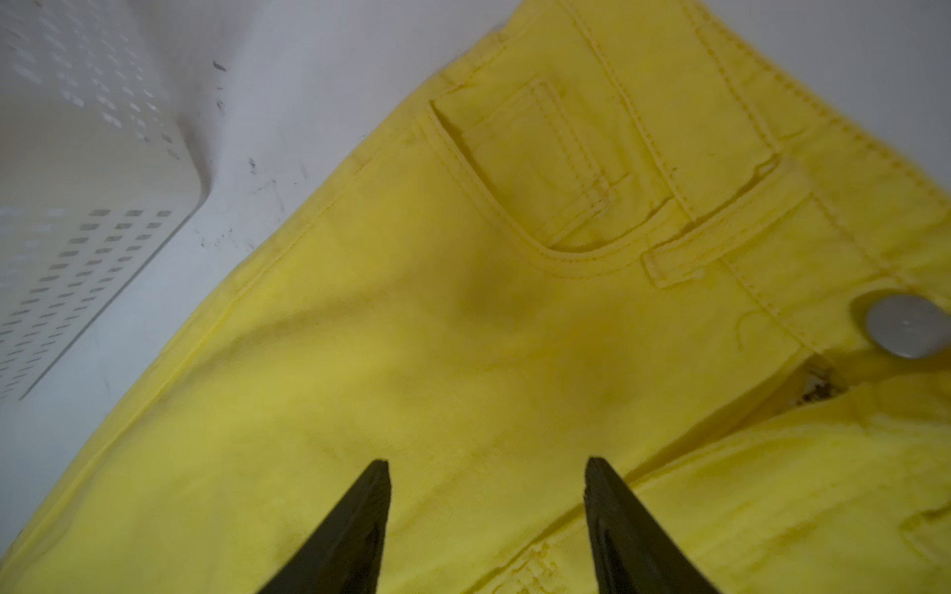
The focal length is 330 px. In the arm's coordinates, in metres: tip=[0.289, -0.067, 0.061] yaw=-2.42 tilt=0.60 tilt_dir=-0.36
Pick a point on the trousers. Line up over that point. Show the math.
Trousers: pixel (589, 265)
Where the gripper would land: (516, 427)
Error right in the image: about 0.030 m
Error up in the image: about 0.063 m
Image right, in the arm's axes = (cos(yaw), sin(yaw)) = (cos(-2.42), sin(-2.42)) = (-0.751, -0.661)
Image up, in the arm's axes = (-sin(yaw), cos(yaw)) = (0.661, -0.751)
Move = error right * image right + error up * image up = 0.030 * (-0.751, -0.661) + 0.063 * (0.661, -0.751) = (0.019, -0.067) m
Target = tip + move = (0.289, -0.067) + (0.019, -0.067) = (0.308, -0.134) m
Length of the move = sqrt(0.019^2 + (-0.067)^2) = 0.070 m
Lined up before moving (within 0.02 m)? 0.070 >= 0.02, so no
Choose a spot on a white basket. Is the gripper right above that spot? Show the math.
White basket: pixel (100, 186)
Where the gripper would land: (516, 427)
Error right in the image: about -0.180 m
Error up in the image: about 0.096 m
Image right, in the arm's axes = (cos(yaw), sin(yaw)) = (cos(-2.42), sin(-2.42)) = (-0.751, -0.661)
Image up, in the arm's axes = (-sin(yaw), cos(yaw)) = (0.661, -0.751)
Move = error right * image right + error up * image up = -0.180 * (-0.751, -0.661) + 0.096 * (0.661, -0.751) = (0.199, 0.047) m
Target = tip + move = (0.289, -0.067) + (0.199, 0.047) = (0.488, -0.020) m
Length of the move = sqrt(0.199^2 + 0.047^2) = 0.204 m
Lined up (within 0.02 m)? 0.204 >= 0.02, so no
